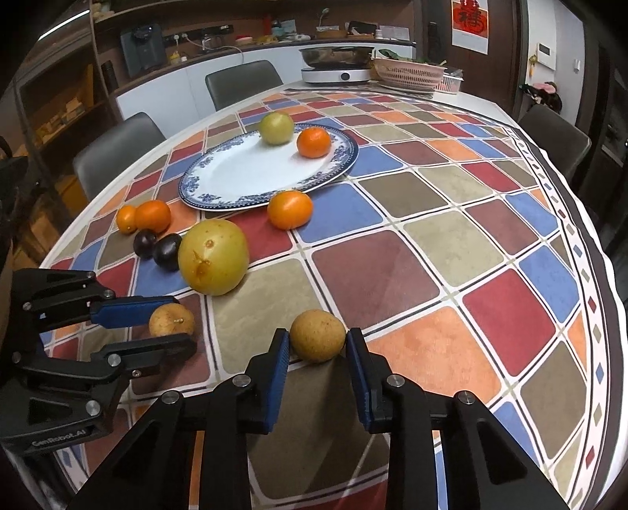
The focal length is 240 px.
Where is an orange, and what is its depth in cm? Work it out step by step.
Location: (291, 209)
Edge pixels: (268, 214), (313, 205)
Apparent size = √((313 - 268)² + (214 - 205)²) = 46 px
Physical size ≈ 3.5 cm
Depth = focal length × physical size / apparent size = 240 × 3.5 / 46 = 18.3 cm
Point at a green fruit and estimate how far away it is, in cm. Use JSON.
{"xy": [275, 128], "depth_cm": 27.5}
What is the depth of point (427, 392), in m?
0.074
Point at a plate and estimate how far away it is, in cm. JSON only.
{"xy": [238, 174], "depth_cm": 26.1}
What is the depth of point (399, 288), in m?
0.151
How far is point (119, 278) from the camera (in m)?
0.181
